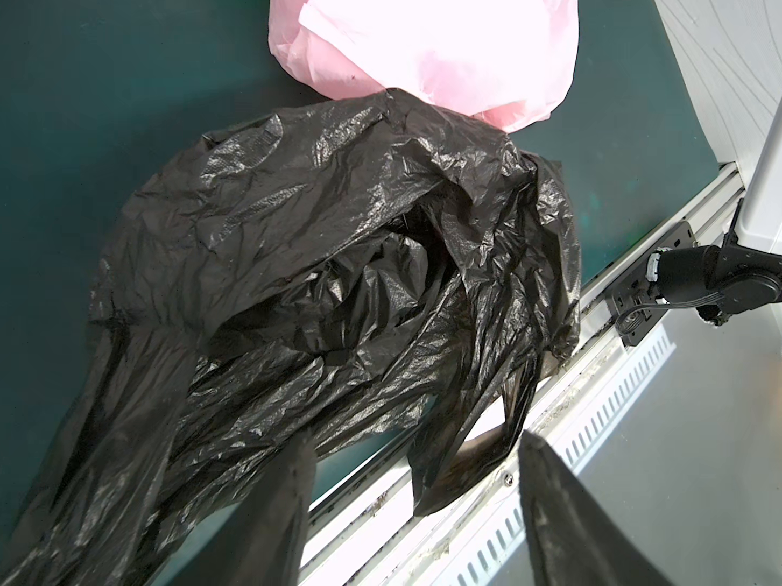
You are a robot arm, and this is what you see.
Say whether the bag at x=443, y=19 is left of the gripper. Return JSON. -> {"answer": false}
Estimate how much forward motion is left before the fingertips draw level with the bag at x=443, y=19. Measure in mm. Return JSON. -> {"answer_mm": 177}
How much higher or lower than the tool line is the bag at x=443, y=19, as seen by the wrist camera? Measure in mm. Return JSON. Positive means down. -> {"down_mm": -107}
